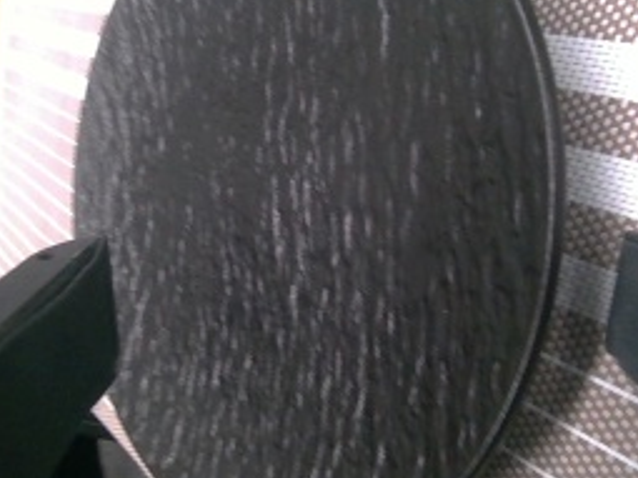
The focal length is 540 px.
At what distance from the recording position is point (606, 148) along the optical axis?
4.46 inches

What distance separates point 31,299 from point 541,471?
112mm

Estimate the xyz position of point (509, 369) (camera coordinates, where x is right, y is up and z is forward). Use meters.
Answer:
(0.037, -0.025, 0.107)

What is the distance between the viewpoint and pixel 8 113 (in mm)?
360

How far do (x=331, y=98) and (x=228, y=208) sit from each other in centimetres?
5.7

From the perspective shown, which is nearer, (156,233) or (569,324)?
(569,324)

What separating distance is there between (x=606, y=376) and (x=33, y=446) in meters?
0.107

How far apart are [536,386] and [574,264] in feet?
0.097

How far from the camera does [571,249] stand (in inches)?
4.67

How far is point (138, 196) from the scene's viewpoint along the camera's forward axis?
0.216m

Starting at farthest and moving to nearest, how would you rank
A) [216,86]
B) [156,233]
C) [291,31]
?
1. [156,233]
2. [216,86]
3. [291,31]

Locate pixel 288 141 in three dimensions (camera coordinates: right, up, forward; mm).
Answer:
(-9, 30, 166)

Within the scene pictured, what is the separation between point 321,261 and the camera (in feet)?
0.518

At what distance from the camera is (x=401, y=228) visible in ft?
0.446

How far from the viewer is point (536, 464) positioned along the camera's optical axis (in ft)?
0.411

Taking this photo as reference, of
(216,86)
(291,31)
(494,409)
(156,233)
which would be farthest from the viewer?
(156,233)

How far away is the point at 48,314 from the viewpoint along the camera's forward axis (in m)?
0.073

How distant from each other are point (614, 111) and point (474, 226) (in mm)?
37

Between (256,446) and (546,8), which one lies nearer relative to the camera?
(546,8)

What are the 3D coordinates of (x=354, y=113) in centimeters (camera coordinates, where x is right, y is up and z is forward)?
(0.9, 3.4, 14.6)

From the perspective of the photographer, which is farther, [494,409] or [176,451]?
[176,451]

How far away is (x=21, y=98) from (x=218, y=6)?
0.229 m

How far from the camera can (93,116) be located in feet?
0.736
